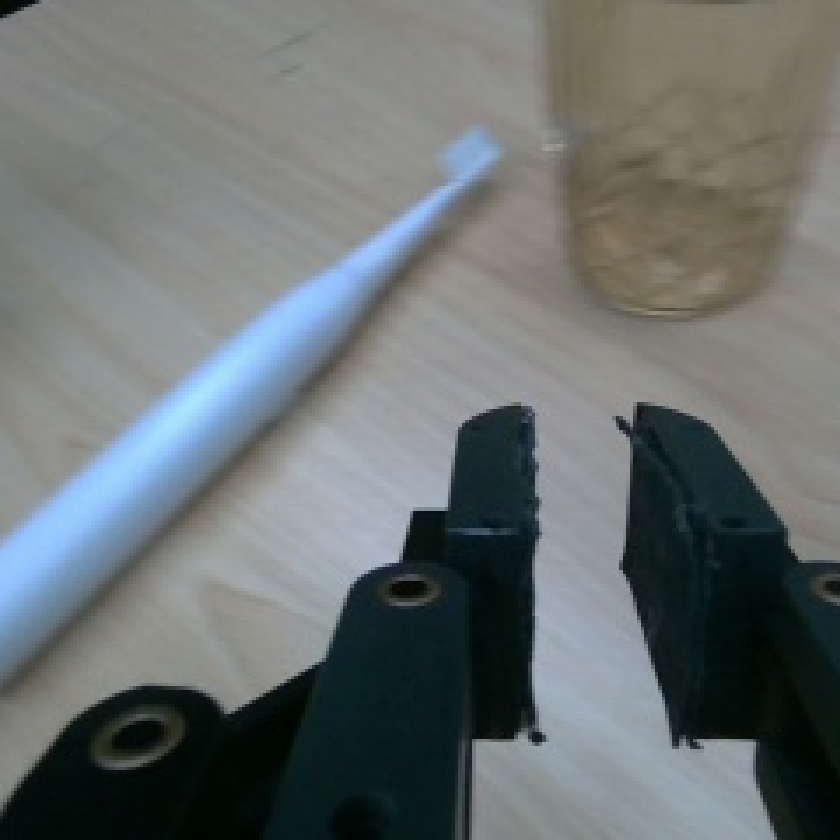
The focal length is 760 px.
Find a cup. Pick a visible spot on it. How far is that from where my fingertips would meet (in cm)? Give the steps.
Where the fingertips would meet: pixel (573, 464), depth ~ 11.2 cm
Cup: pixel (691, 78), depth ~ 17.8 cm
Forward = object depth - fingertip depth = 17.8 - 11.2 = 6.6 cm
Right of the fingertips ~ 3.3 cm
Down from the fingertips ~ -8.6 cm
Straight-line distance = sqrt(forward**2 + right**2 + down**2) = sqrt(6.6**2 + 3.3**2 + (-8.6)**2) = 11.3 cm
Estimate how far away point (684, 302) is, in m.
0.24
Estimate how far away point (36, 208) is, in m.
0.29
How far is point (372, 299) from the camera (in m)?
0.25
